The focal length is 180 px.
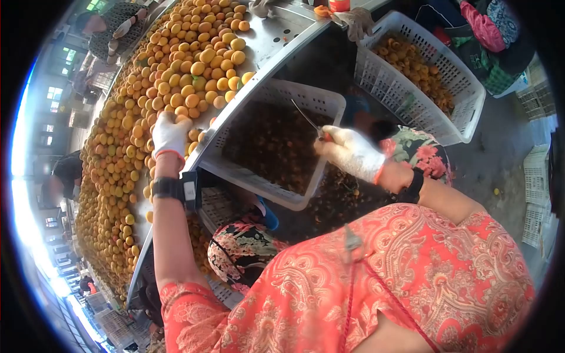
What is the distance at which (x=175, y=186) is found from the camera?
0.896 ft

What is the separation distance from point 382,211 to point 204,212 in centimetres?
62.4

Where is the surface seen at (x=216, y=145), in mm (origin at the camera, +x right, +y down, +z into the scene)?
(-342, -132, 799)

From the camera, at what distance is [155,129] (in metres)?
0.29

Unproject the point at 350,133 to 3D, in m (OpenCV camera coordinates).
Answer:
(0.102, -0.065, 0.278)

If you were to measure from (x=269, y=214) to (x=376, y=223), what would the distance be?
62.2 centimetres

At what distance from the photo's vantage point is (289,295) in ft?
0.58

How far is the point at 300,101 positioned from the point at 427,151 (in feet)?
1.63

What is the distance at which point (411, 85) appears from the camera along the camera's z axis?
1.383 feet

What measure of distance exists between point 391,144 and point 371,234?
0.25 m

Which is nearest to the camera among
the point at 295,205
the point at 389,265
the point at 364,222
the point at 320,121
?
the point at 389,265

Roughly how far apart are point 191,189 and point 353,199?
2.037 feet

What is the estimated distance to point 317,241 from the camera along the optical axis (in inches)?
10.42

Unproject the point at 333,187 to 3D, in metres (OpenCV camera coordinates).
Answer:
(0.183, 0.057, 0.725)

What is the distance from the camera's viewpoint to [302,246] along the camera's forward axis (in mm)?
263

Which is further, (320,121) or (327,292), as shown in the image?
(320,121)

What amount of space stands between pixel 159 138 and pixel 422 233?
448 mm

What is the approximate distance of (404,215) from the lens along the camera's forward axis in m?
0.20

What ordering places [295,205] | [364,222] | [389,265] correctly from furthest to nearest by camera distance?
[295,205] > [364,222] > [389,265]

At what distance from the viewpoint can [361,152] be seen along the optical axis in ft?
0.86

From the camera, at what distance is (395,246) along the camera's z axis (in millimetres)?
172

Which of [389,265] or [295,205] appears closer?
[389,265]
